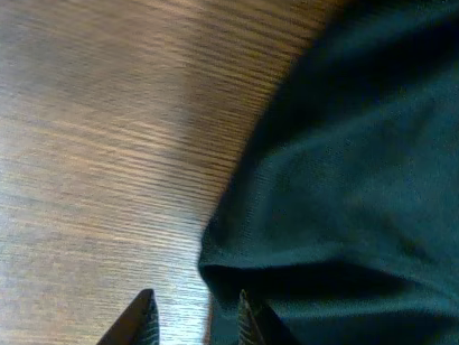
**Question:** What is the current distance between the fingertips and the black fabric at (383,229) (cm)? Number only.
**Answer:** 9.2

